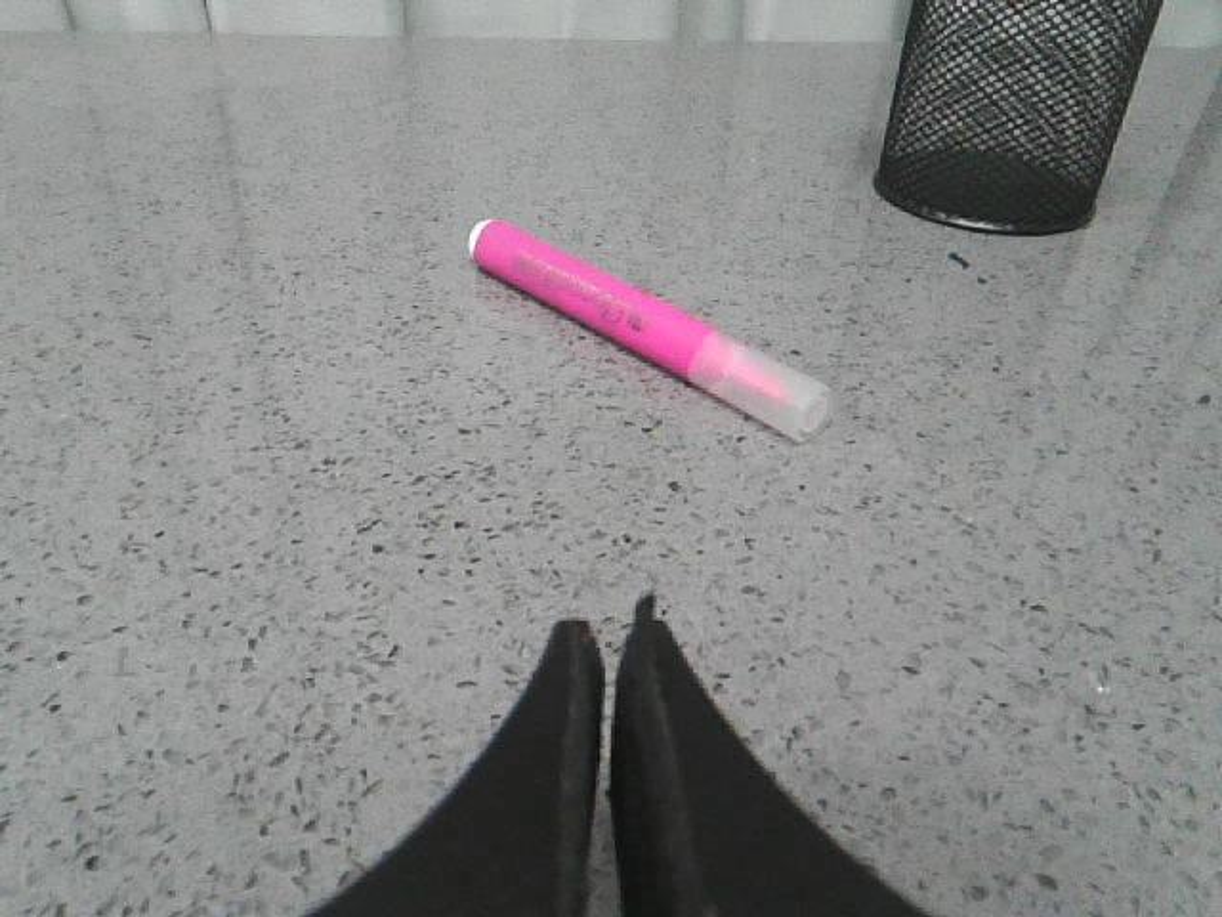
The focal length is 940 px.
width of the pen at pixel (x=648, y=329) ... 1.6 centimetres
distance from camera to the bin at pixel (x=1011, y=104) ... 32.9 centimetres
